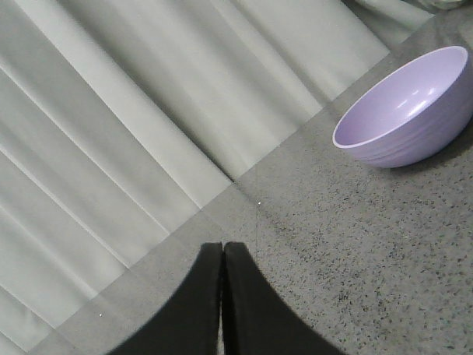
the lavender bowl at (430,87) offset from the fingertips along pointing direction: 12.3 inches
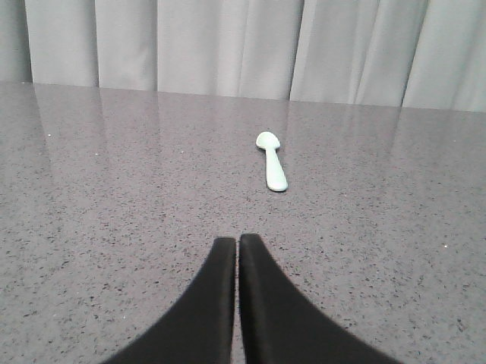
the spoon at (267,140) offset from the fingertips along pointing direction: 15.3 inches
